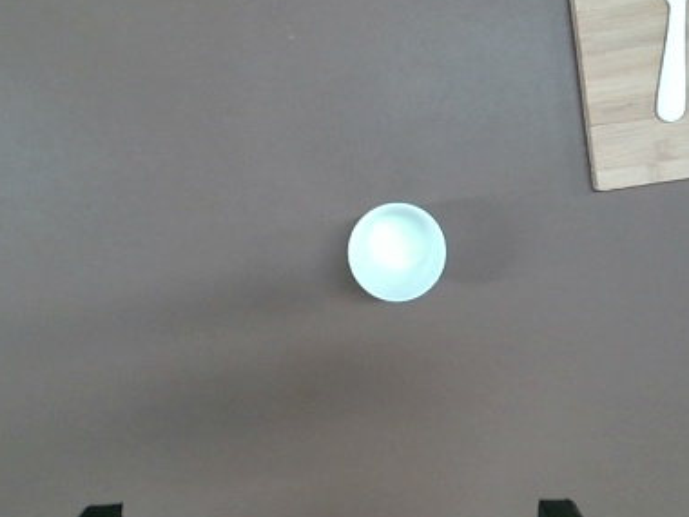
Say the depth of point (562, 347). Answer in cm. 61.5cm.
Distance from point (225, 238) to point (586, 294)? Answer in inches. 12.8in.
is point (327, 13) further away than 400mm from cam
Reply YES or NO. YES.
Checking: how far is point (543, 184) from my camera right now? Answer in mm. 598mm.
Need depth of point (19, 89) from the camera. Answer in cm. 64.0cm.
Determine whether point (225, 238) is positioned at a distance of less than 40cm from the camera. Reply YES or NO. NO.
